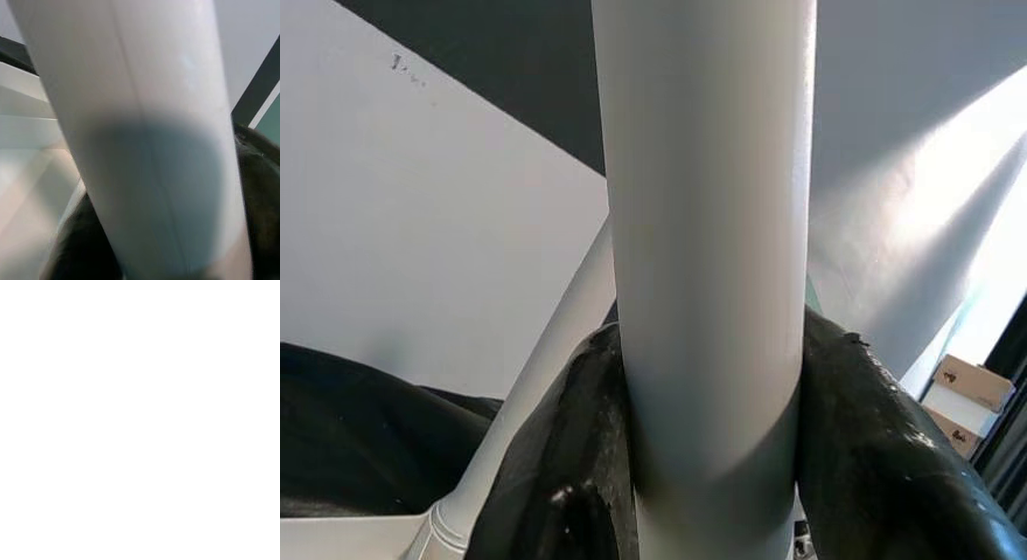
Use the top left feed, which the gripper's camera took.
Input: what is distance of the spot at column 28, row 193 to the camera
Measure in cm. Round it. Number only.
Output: 20
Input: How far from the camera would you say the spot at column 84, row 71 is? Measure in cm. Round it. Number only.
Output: 5
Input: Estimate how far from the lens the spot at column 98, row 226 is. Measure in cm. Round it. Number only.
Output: 6
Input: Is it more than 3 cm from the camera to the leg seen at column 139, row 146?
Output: yes
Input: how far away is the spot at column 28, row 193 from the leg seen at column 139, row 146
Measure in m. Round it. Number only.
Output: 0.17
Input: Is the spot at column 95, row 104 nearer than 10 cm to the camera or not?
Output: yes
